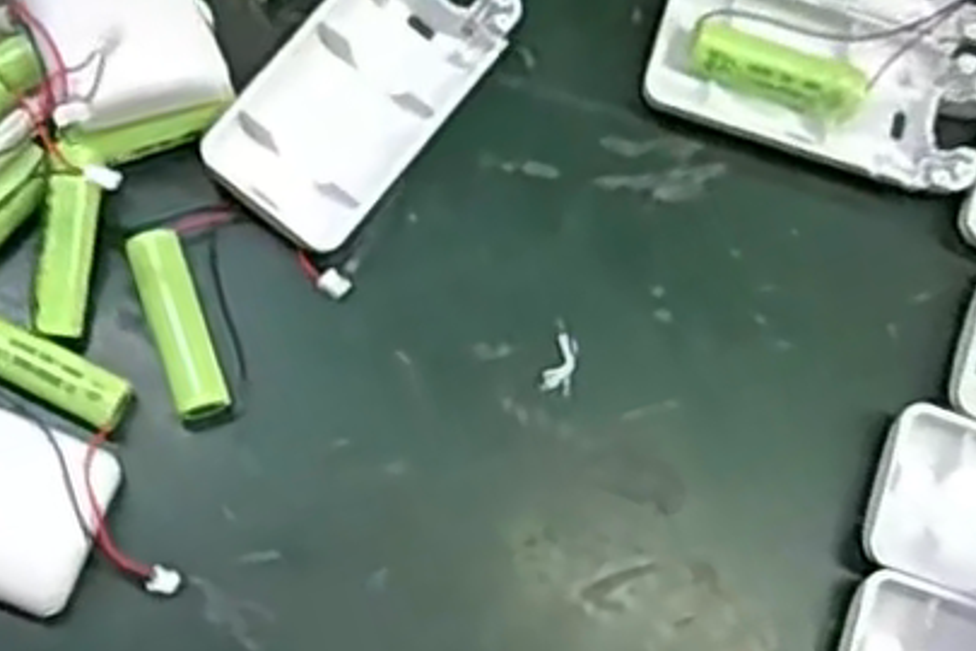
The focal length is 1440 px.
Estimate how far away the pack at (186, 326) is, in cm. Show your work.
Edge pixels: (147, 230), (210, 422)
Real size ≈ 5.3 cm
Size in pixels = sqrt((210 - 147)^2 + (422 - 230)^2) = 202 px
Depth = focal length * real size / size in pixels = 1440 * 5.3 / 202 = 37.8 cm
